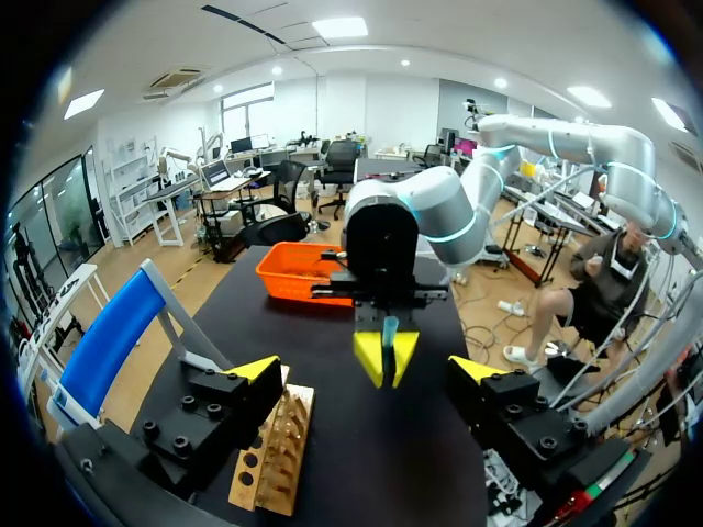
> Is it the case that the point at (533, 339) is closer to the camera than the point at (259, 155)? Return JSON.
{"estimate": true}
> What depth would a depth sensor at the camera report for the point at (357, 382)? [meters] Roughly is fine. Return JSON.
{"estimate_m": 0.4}
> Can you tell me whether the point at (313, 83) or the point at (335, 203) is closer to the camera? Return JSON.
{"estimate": "point at (335, 203)"}
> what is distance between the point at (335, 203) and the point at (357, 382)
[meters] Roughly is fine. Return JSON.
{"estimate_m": 2.9}
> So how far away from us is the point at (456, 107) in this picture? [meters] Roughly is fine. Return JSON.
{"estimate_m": 3.8}
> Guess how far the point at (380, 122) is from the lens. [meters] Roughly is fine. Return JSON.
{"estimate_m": 4.2}
